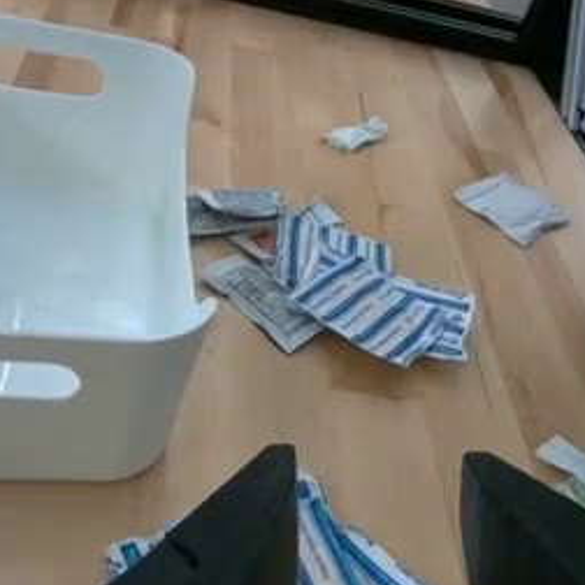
**Question:** What does the blue-striped packet at x=377, y=316 measure across?
**Answer:** 2.5 in

**Question:** I'm trying to figure out if the blue-striped packet at x=377, y=316 or the small white packet at x=495, y=196 is closer to the camera. Which?
**Answer:** the blue-striped packet

